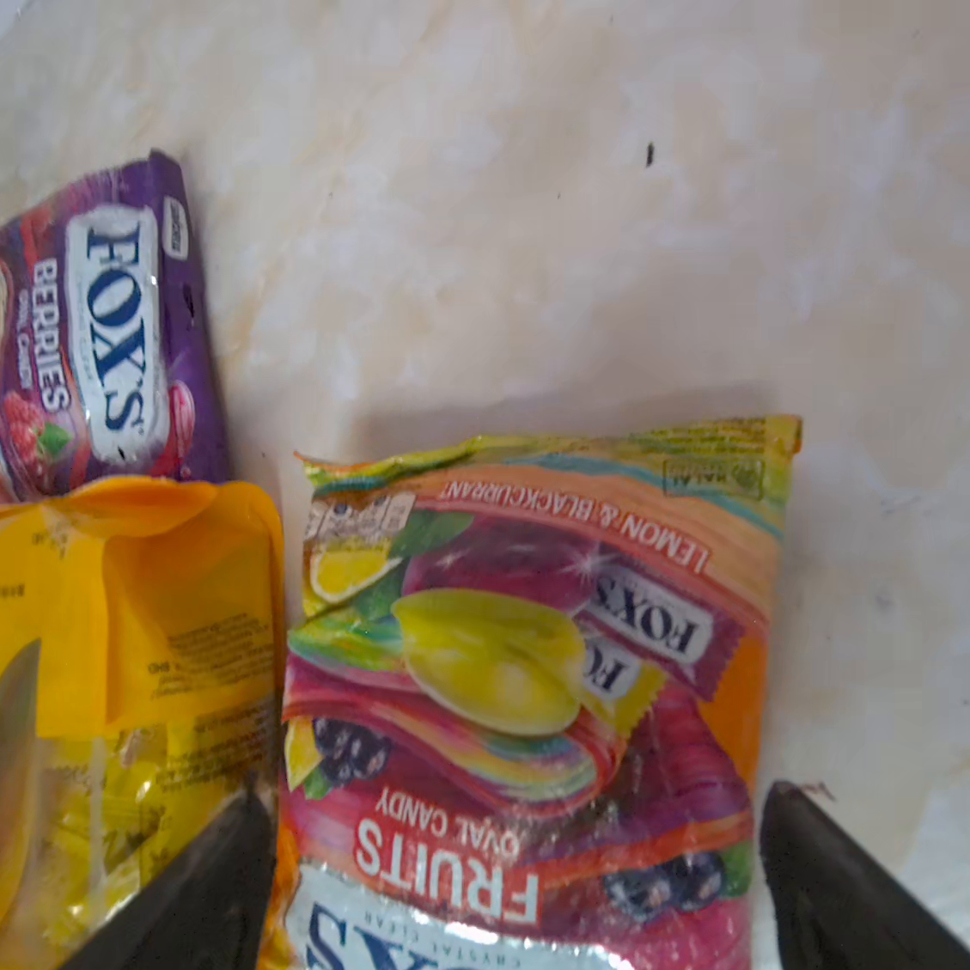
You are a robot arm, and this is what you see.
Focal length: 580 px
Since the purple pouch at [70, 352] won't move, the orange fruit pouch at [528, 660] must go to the left in the image to meet it.
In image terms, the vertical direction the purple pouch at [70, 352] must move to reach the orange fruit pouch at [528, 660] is down.
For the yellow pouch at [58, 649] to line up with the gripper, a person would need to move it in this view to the right.
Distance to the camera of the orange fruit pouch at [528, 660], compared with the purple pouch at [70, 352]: closer.
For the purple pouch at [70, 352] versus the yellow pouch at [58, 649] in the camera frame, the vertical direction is up.
